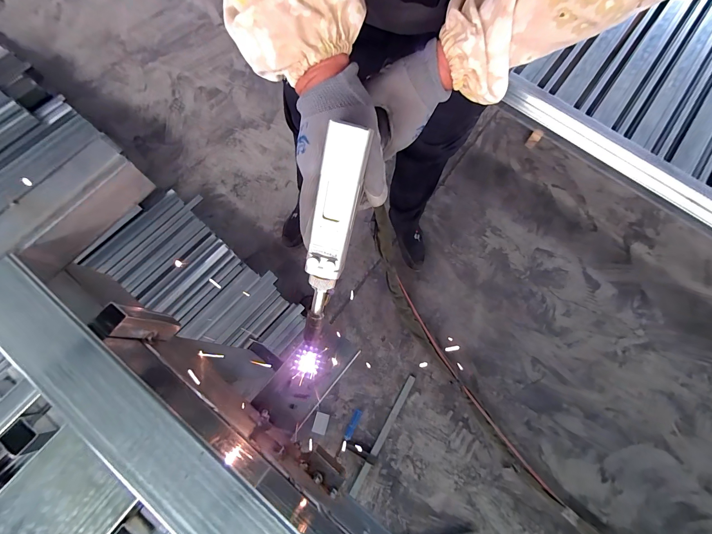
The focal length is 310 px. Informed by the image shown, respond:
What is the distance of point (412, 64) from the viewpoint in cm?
32.7

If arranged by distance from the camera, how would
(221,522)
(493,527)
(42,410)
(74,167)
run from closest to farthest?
1. (221,522)
2. (42,410)
3. (493,527)
4. (74,167)

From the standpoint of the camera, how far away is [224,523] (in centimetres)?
19.8

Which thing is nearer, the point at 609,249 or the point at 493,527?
the point at 493,527

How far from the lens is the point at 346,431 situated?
95.7 centimetres

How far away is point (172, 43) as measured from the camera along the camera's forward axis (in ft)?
4.436

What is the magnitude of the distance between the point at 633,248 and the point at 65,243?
1625 millimetres

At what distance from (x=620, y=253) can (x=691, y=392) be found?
0.510 m

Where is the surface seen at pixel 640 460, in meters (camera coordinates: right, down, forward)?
(0.900, 0.612, 0.971)

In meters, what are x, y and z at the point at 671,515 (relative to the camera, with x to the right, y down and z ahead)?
(0.952, 0.749, 0.926)

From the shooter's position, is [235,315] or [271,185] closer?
[235,315]

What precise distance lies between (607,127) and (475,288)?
809 millimetres

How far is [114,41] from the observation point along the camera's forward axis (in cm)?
135.7

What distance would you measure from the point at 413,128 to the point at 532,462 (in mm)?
1080

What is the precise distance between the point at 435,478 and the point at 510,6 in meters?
1.124

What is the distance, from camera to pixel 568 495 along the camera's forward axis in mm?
930

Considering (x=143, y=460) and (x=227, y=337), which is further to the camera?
(x=227, y=337)

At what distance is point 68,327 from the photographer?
22.7 cm

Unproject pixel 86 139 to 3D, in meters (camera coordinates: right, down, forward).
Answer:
(-0.930, -0.442, 1.059)

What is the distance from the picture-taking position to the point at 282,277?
109.8 centimetres

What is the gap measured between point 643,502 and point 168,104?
221.5cm

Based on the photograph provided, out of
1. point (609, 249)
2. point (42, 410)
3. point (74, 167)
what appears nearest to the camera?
point (42, 410)

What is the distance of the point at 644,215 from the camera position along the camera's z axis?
4.047 feet
